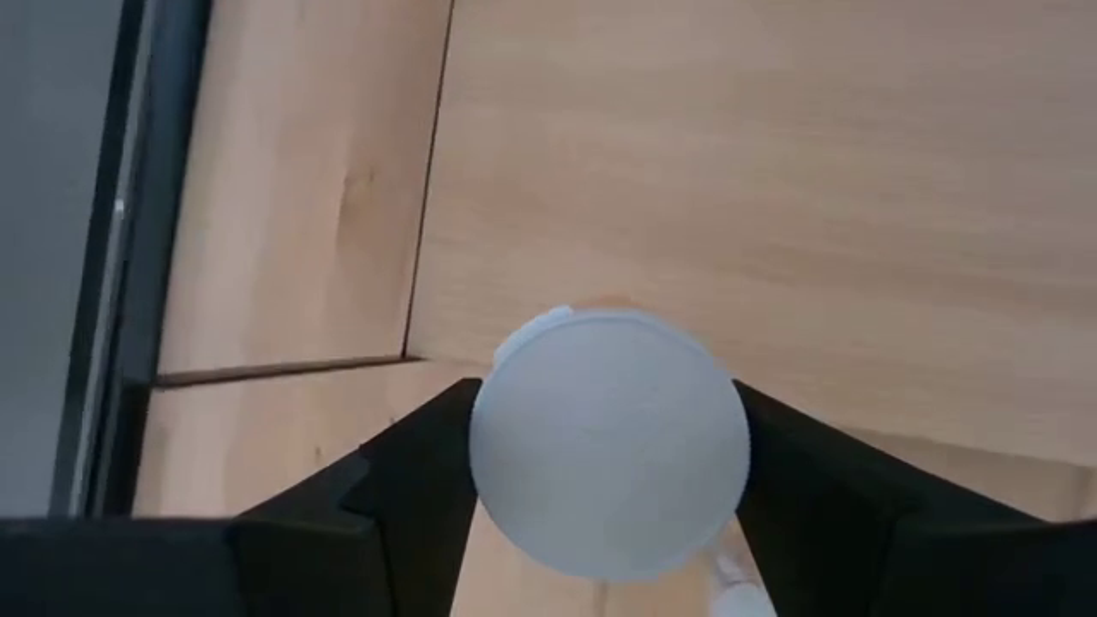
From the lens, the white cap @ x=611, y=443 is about 0.084 m away.
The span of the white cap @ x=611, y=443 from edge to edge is 0.042 m.
